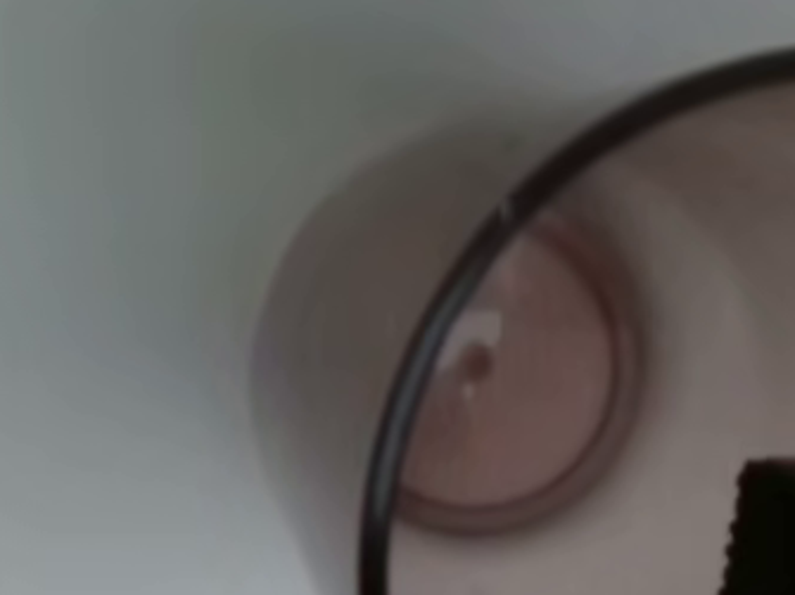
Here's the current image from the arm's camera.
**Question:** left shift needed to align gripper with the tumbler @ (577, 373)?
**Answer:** No.

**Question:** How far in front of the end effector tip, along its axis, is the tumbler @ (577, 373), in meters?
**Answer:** 0.067 meters.

